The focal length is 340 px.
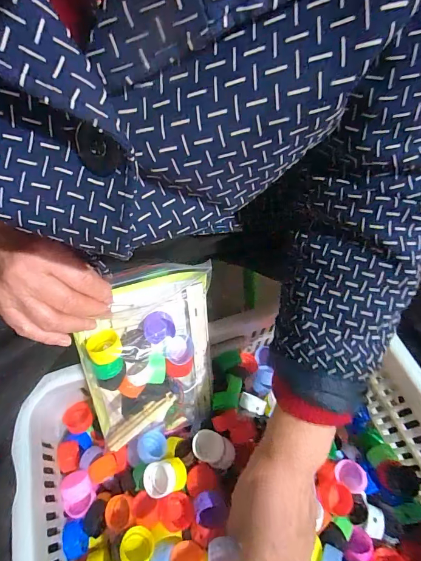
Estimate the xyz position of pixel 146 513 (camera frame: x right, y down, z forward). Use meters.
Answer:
(-0.068, 0.242, 0.370)

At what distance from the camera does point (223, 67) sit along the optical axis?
0.144 m

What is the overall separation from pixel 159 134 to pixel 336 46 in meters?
0.080

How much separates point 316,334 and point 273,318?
0.480 feet

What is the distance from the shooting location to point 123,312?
0.348 m

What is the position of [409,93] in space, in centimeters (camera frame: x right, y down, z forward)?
(11.1, -10.5, 19.3)

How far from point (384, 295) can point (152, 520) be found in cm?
31.7

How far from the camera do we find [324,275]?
0.276 metres

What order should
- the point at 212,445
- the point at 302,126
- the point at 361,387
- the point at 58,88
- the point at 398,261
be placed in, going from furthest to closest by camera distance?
the point at 212,445 > the point at 361,387 > the point at 398,261 > the point at 302,126 > the point at 58,88

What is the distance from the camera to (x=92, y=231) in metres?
0.178

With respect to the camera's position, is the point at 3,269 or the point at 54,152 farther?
the point at 3,269

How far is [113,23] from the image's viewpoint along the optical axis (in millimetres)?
129

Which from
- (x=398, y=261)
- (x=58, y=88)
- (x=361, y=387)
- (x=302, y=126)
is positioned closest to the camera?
(x=58, y=88)

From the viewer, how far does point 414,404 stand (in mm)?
382

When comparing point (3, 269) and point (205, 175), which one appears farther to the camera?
point (3, 269)

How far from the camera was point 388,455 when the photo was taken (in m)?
0.434

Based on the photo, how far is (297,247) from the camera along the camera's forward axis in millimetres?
296

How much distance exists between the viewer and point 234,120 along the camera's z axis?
149mm

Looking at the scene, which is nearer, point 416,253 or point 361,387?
point 416,253

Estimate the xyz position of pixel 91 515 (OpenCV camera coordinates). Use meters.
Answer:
(-0.132, 0.258, 0.385)

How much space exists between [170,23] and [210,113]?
37 millimetres
